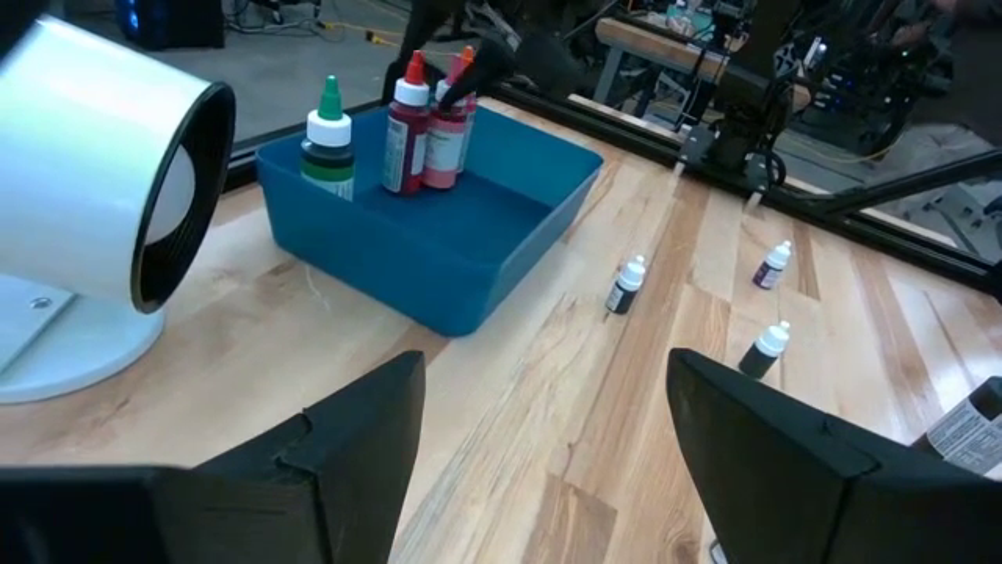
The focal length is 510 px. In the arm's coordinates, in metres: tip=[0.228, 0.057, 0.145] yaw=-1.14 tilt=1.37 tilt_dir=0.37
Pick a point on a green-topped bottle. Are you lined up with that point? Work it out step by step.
Green-topped bottle: at (327, 144)
Where the gripper would land if lowered straight down: below the image
Offset right in the image ≈ -0.115 m
Offset up in the image ≈ 0.241 m
Image right, in the arm's axes = (cos(yaw), sin(yaw)) = (cos(-1.14), sin(-1.14)) = (0.418, -0.909)
Image up, in the arm's axes = (-sin(yaw), cos(yaw)) = (0.909, 0.418)
Move = offset right · image right + offset up · image up = -0.115 · (0.418, -0.909) + 0.241 · (0.909, 0.418) = (0.171, 0.205) m
Target = tip + move = (0.228, 0.057) + (0.171, 0.205) = (0.399, 0.262) m
Distance to move = √(0.171² + 0.205²) = 0.267 m
Lined up (within 0.02 m)? 0.267 ≥ 0.02, so no
